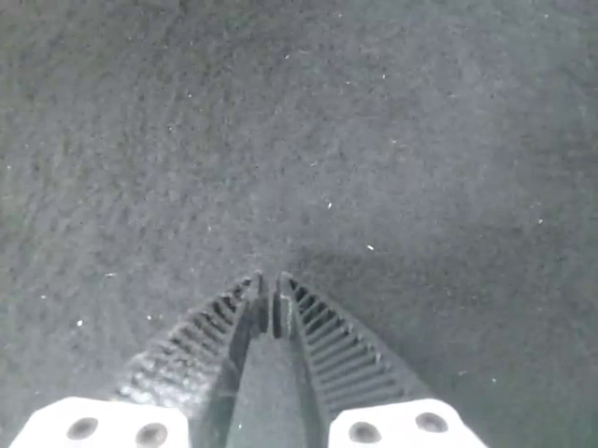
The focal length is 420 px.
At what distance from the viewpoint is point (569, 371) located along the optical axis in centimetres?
12.5

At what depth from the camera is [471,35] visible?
0.137 metres

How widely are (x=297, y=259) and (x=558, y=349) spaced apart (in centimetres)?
8.2

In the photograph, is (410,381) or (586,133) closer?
(410,381)

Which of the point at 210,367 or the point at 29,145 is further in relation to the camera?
the point at 29,145

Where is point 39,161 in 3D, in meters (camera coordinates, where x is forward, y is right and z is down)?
(0.152, -0.091, -0.020)

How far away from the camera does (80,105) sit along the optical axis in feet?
0.498

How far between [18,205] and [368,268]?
0.125m

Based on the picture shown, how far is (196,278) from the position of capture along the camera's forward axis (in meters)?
0.141

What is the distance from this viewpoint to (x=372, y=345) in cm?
9.7

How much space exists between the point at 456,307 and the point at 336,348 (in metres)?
0.052

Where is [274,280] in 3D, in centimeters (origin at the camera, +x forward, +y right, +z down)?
(13.8, -0.6, 2.0)

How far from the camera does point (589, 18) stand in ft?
0.435

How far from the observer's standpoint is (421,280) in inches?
5.21

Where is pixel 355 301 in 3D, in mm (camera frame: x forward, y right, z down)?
(134, 20, 27)

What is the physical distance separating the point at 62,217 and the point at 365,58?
0.386 feet

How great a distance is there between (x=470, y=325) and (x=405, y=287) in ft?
0.072

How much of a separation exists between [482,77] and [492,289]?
0.067 metres

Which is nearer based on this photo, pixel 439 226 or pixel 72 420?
pixel 72 420

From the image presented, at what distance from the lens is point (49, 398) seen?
145 mm

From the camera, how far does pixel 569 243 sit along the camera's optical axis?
0.420ft
